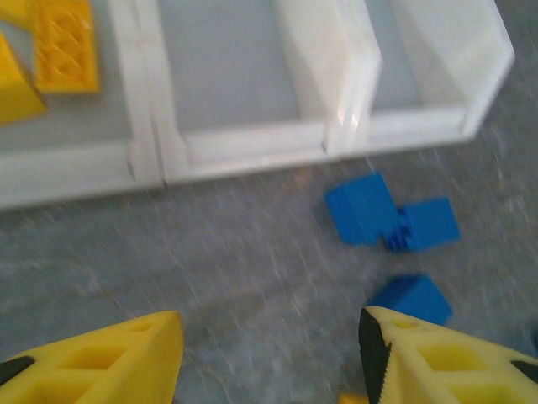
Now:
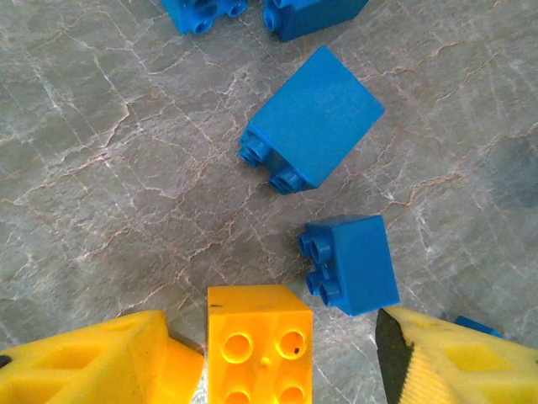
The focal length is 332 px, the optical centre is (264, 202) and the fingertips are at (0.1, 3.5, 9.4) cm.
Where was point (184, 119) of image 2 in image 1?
[339, 290]
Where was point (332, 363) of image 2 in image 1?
out of view
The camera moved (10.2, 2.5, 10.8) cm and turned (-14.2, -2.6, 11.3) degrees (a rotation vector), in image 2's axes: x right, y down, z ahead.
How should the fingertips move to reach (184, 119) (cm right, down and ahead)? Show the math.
In image 1: (339, 290)
Lens distortion: small
Corrected for the turn = (339, 290) rotated by (14.2, 2.6, -11.3) degrees = (360, 189)
Disparity in x = 360 - 184 = 176 px
Pixels from centre = 360 - 264 = 96 px
Depth = (focal length * move right - pixels from centre * move ahead) / disparity = (332 * 10.2 - 96 * 10.8) / 176 = (3386.4 - 1036.8) / 176 = 2349.6 / 176 = 13.3 cm
Right of the camera = (x - centre x) * depth / focal length = (184 - 264) * 13.3 / 332 = -3.2 cm
Down from the camera = (y - centre y) * depth / focal length = (119 - 202) * 13.3 / 332 = -3.3 cm
Offset = (right, down, depth) - fingertips = (-3.2, -3.3, 13.3) - (0.1, 3.5, 9.4) = (-3.3, -6.8, 3.9) cm
Between the fingers? no
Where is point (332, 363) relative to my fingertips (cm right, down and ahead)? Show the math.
In image 1: out of view, so can't triangulate
Depth ≈ 14.2 cm
Right of the camera = (x - centre x) * depth / focal length = (332 - 264) * 14.2 / 332 = 2.9 cm
Down from the camera = (y - centre y) * depth / focal length = (363 - 202) * 14.2 / 332 = 6.9 cm
Offset = (right, down, depth) - fingertips = (2.9, 6.9, 14.2) - (0.1, 3.5, 9.4) = (2.8, 3.4, 4.8) cm
Between the fingers? no
